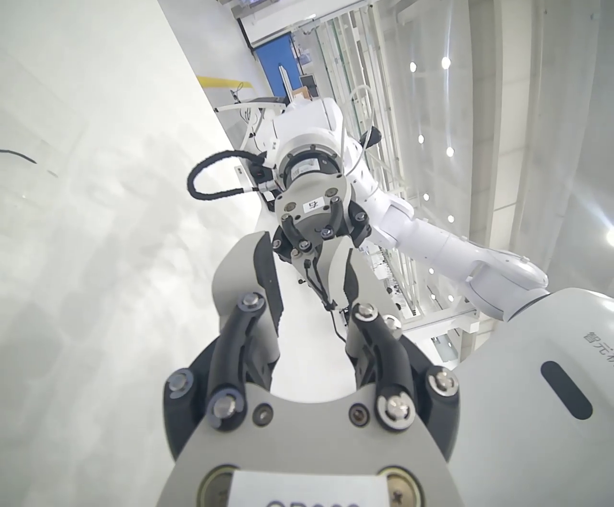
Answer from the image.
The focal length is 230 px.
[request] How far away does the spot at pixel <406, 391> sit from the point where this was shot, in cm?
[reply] Around 6 centimetres.
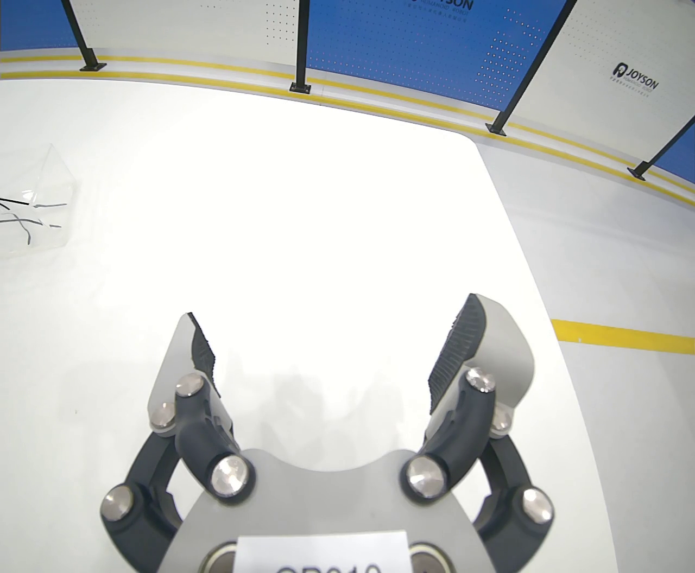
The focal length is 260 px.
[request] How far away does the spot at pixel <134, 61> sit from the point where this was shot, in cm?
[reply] Around 159 centimetres.
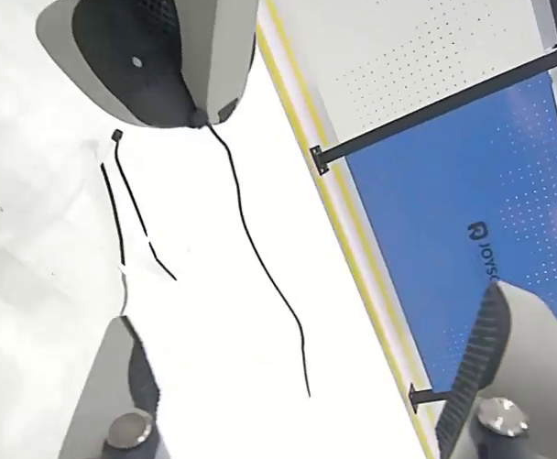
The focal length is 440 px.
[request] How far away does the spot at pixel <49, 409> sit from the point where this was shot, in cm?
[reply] Around 19 centimetres.
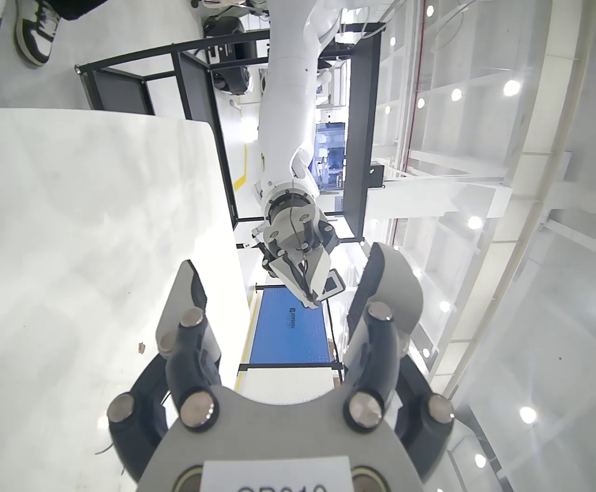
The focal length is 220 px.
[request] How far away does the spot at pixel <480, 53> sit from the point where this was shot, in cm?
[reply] Around 200 centimetres.
